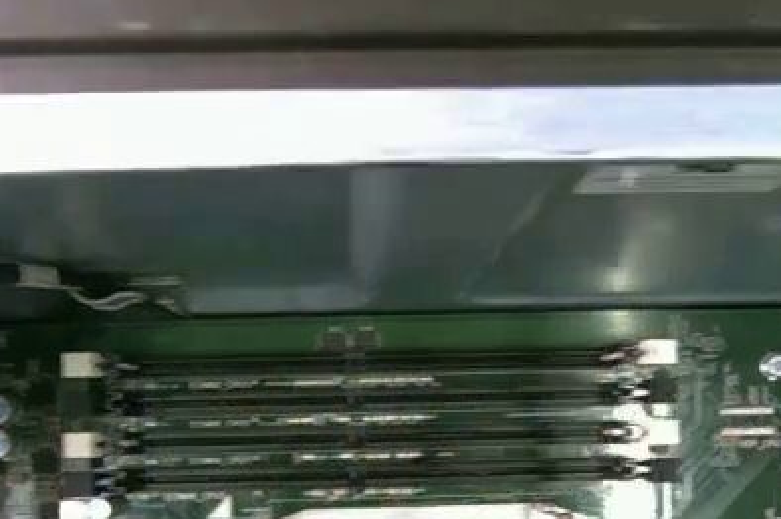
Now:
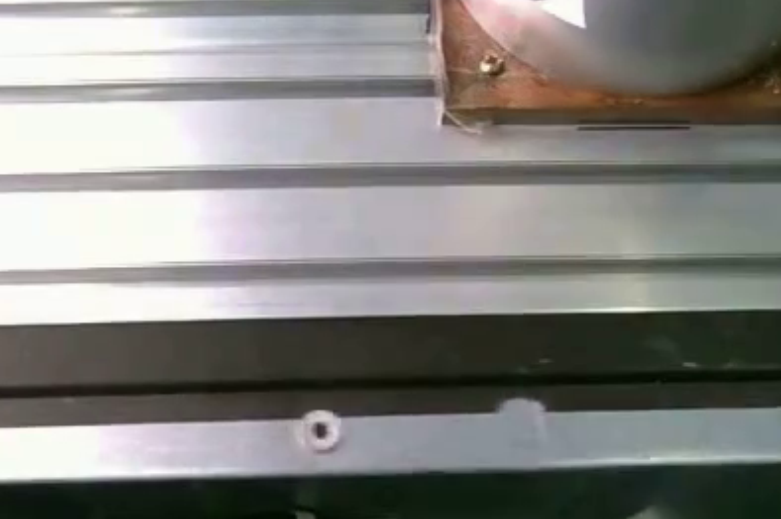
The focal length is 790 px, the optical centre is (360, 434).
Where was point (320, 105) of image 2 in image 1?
out of view
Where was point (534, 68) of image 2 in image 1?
out of view
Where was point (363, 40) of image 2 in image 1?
out of view
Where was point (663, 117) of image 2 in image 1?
out of view
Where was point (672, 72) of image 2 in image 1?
out of view
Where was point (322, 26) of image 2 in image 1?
out of view
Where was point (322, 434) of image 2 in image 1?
moved
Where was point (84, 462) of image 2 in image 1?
out of view
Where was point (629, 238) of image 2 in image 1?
out of view
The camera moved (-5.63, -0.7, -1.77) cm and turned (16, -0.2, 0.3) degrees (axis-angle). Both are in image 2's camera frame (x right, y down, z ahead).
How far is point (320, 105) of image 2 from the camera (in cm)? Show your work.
Same point in image 1: out of view, so can't triangulate
Depth by eye ≈ 30.0 cm
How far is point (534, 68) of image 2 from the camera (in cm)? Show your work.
Same point in image 1: out of view, so can't triangulate
Depth by eye ≈ 29.6 cm
